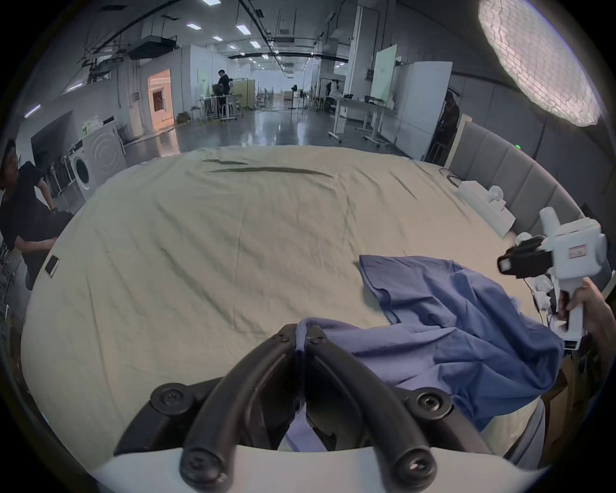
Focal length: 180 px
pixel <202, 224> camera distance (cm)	32.4
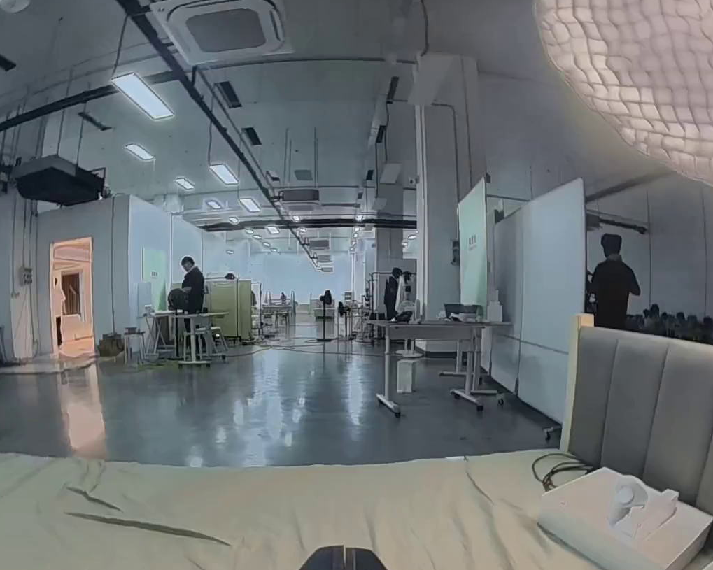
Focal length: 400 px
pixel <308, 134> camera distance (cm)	762.9
